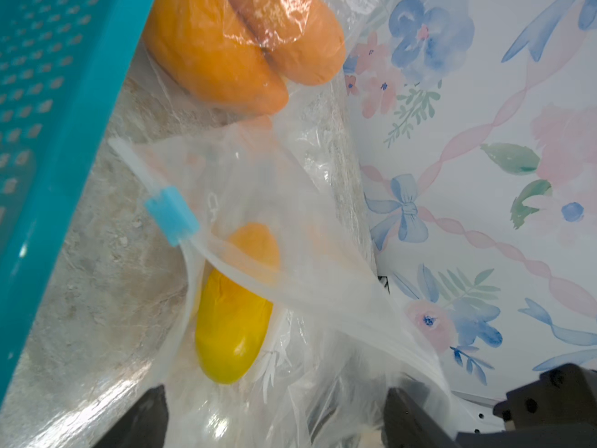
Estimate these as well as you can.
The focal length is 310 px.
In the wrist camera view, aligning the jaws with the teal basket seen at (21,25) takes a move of 13.1 cm left and 10.4 cm up.
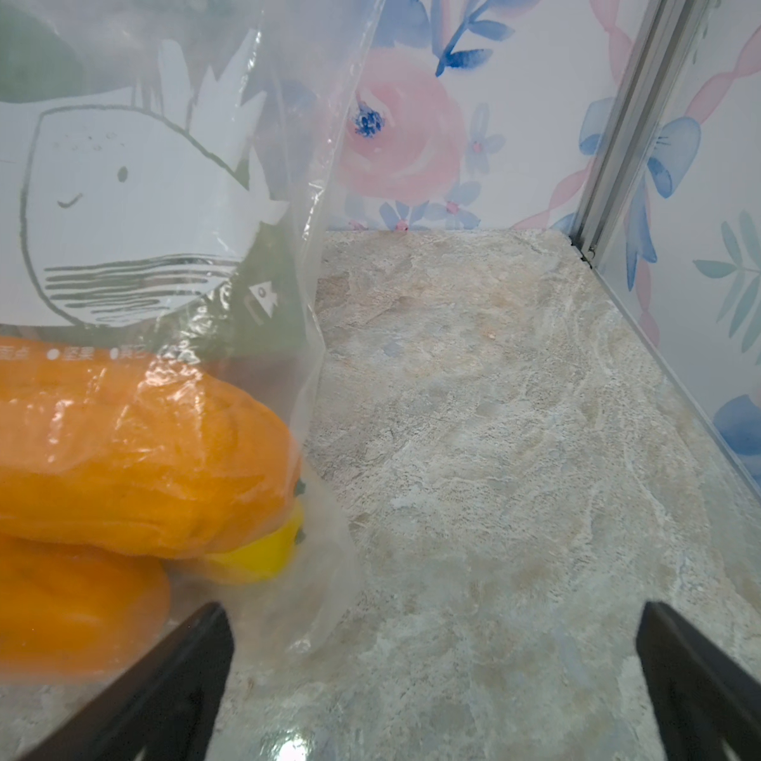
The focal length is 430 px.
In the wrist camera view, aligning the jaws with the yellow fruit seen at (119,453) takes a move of 9.8 cm left and 1.2 cm up.
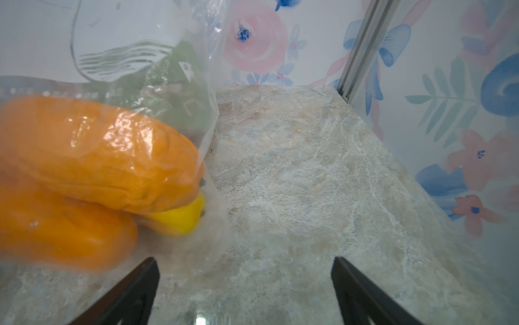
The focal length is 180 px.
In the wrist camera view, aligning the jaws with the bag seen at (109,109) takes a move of 8.5 cm left and 6.6 cm up.
